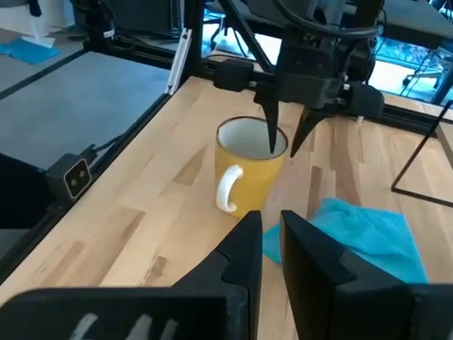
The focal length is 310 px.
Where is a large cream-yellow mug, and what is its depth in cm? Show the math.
Position in the image: (246, 164)
Endpoints: (215, 163), (279, 170)
Size in the image = √((279 − 215)² + (170 − 163)²) = 64 px
Actual size ≈ 8.1 cm
Depth = focal length × actual size ÷ size in the image = 310 × 8.1 ÷ 64 = 39.2 cm
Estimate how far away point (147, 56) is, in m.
0.780
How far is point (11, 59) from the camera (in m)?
2.484
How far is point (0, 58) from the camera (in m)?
2.459
